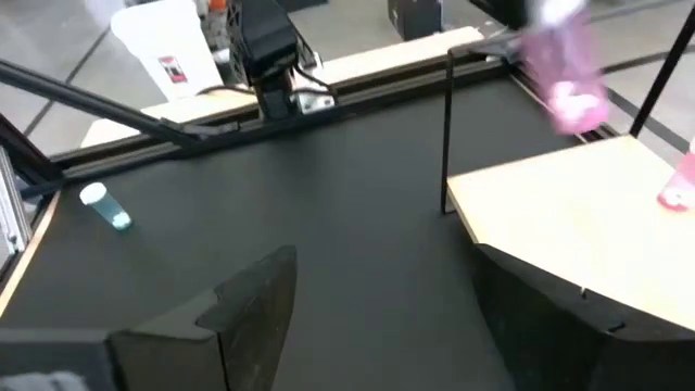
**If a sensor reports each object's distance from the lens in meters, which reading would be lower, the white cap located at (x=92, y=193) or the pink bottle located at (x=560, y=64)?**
The pink bottle.

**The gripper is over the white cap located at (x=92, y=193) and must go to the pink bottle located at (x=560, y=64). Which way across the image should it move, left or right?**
Right.

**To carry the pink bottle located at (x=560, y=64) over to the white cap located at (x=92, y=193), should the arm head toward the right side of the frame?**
No.

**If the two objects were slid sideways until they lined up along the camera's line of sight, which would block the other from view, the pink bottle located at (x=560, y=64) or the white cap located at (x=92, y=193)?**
The pink bottle.

